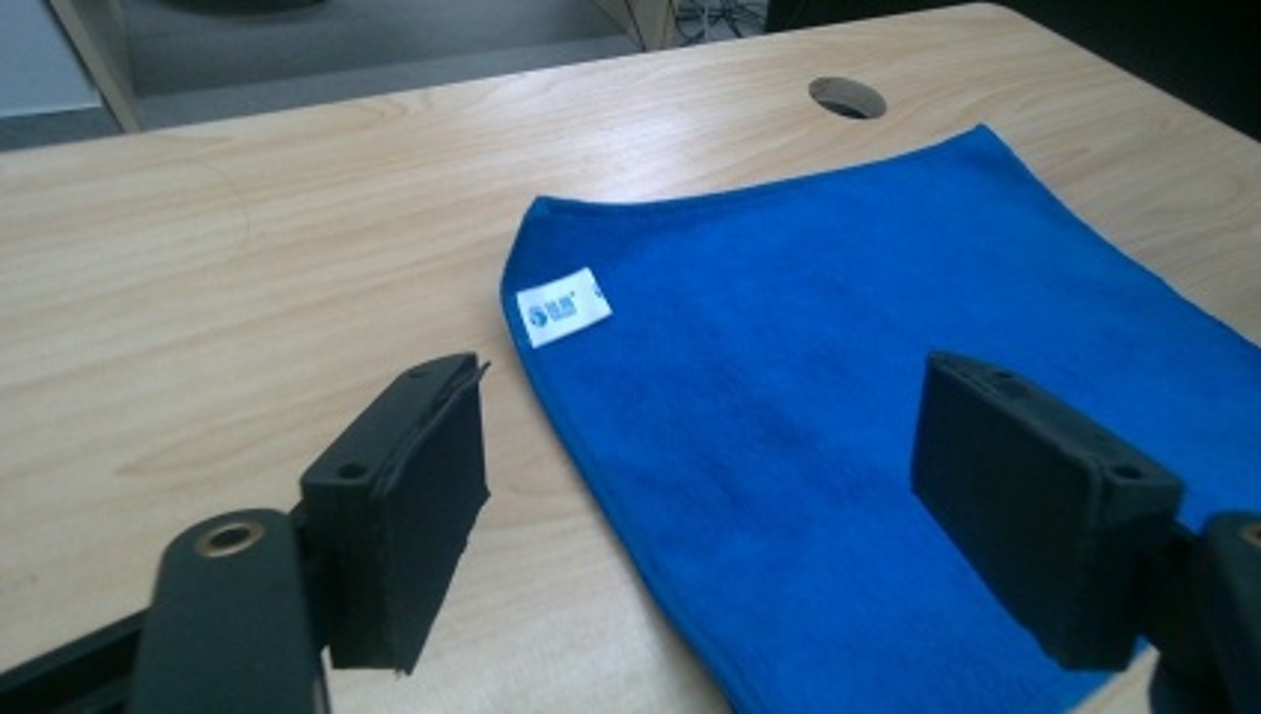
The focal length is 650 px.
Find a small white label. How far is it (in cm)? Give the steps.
Position in the image: (563, 304)
Opposite edges: (553, 280), (572, 330)
Span in the image = √((572 - 553)² + (330 - 280)²) = 53 px
Actual span ≈ 2.1 cm
Depth = focal length · actual span / span in the image = 650 · 2.1 / 53 = 25.8 cm
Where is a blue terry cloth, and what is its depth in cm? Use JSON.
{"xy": [730, 397], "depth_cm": 23.5}
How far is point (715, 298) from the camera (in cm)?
26.5
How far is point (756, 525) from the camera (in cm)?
20.3
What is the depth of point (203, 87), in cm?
128.9
